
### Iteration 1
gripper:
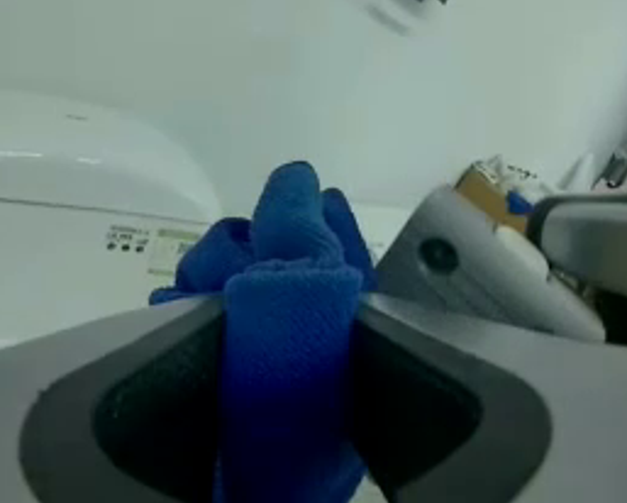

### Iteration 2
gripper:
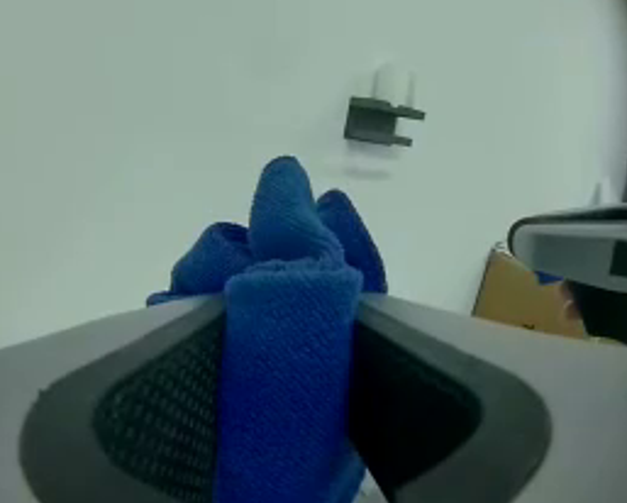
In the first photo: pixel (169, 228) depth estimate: 40.7 cm
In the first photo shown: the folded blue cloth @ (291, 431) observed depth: 11.2 cm
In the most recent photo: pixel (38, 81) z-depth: 39.8 cm
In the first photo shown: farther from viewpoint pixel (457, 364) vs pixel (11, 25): pixel (11, 25)
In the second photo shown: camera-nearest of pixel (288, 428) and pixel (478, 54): pixel (288, 428)
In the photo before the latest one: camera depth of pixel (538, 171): 171.2 cm
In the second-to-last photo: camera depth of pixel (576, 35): 108.7 cm
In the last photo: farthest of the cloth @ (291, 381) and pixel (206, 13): pixel (206, 13)
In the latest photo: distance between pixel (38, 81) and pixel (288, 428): 55.0 cm
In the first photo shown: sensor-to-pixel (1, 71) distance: 37.8 cm
